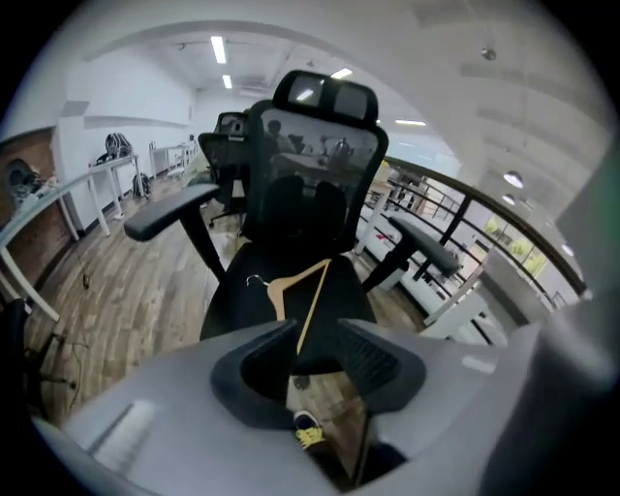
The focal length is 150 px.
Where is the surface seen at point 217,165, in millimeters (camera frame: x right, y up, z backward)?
(-699, 589, -850)

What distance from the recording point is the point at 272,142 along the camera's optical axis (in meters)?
0.424

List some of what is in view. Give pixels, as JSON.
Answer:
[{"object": "hanger", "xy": [299, 276]}]

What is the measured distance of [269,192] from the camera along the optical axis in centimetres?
50.1

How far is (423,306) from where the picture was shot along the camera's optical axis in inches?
37.88

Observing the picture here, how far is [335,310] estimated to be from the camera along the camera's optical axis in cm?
41.9

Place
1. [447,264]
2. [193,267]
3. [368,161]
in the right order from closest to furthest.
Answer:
[447,264]
[368,161]
[193,267]

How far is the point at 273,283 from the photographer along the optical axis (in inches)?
18.09

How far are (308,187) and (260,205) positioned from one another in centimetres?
19.4

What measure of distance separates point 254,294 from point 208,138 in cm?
95.5

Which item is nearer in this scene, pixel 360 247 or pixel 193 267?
pixel 193 267

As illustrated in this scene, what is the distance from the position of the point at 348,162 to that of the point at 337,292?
472mm

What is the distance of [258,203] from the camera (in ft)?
1.688

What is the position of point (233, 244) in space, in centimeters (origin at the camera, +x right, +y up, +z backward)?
(-74.0, 2.2, -123.3)

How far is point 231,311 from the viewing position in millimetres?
352

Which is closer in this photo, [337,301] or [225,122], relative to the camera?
[337,301]

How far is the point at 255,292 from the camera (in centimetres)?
42.0

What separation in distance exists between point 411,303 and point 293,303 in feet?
3.621
